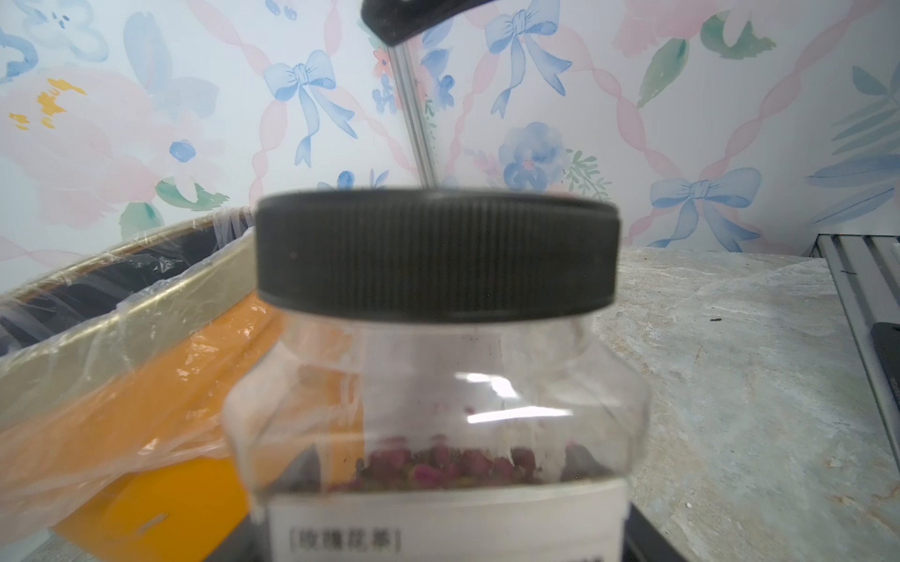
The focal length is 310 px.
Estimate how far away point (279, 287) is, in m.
0.061
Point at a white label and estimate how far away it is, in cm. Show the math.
Location: (560, 521)
Opposite edges: (268, 520), (624, 520)
Apparent size = 624 − 268 = 356 px
True size ≈ 6.2 cm
Distance from the camera = focal length × true size ÷ apparent size = 310 × 6.2 ÷ 356 = 5.4 cm
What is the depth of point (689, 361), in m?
0.358
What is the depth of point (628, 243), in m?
0.640
